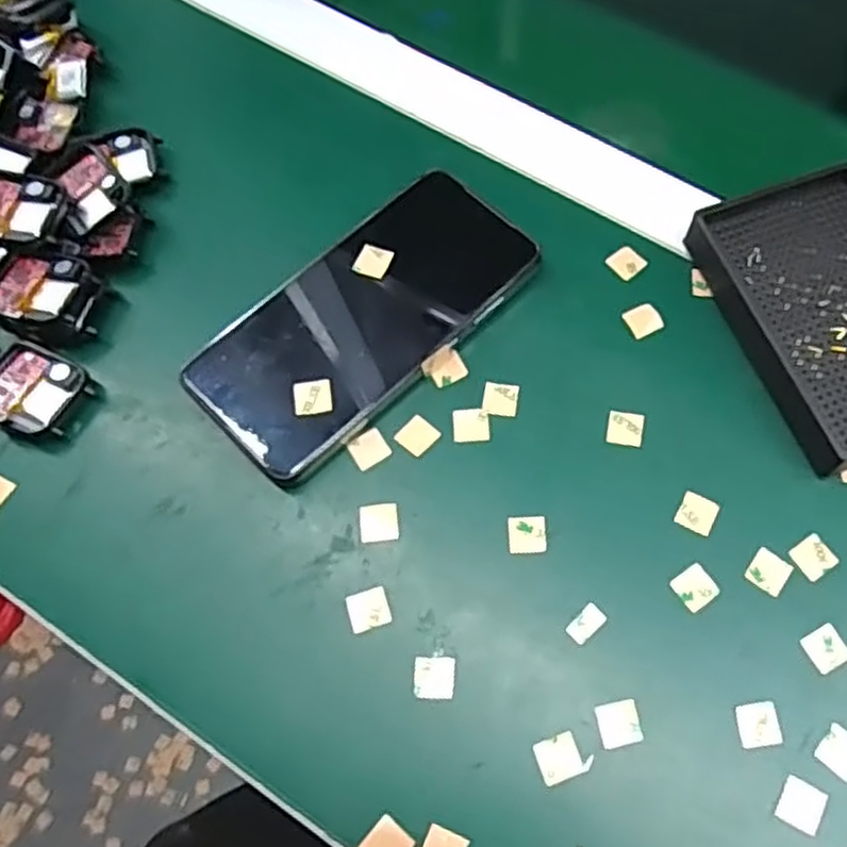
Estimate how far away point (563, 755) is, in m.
0.292
